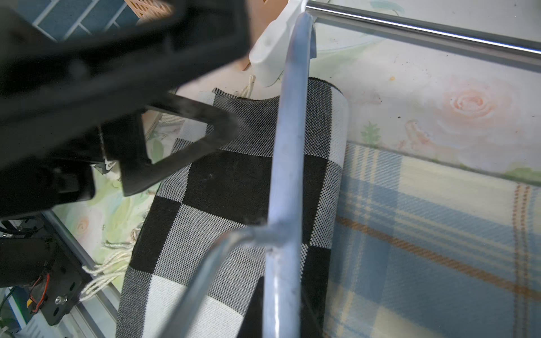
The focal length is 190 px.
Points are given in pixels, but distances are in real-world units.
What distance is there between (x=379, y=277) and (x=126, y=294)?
0.783ft

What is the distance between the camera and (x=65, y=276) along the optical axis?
0.906 ft

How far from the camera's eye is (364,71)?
265 mm

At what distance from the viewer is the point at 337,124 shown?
0.174 m

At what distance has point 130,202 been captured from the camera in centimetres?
30.1

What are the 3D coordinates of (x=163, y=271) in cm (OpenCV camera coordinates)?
(-10.0, 8.1, 17.3)

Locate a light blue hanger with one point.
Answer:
(288,164)

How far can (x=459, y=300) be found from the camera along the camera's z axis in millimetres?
158

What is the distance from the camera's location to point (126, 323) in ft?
0.562

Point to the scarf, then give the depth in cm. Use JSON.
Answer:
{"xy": [223, 188], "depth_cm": 17.6}

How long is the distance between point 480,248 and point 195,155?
0.247 m

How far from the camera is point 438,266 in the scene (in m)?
0.172

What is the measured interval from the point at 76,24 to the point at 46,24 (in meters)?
0.053

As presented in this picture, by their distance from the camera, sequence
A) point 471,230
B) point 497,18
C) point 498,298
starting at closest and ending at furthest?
point 498,298 < point 471,230 < point 497,18

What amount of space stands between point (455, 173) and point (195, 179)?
264 mm

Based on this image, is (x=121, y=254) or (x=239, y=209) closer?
(x=239, y=209)

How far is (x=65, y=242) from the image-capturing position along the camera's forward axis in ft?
0.983

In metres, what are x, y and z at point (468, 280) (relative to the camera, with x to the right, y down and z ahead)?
(0.165, 0.083, 0.160)

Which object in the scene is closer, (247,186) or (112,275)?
(247,186)

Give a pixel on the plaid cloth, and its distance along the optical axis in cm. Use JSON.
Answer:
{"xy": [424, 234], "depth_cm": 18.4}
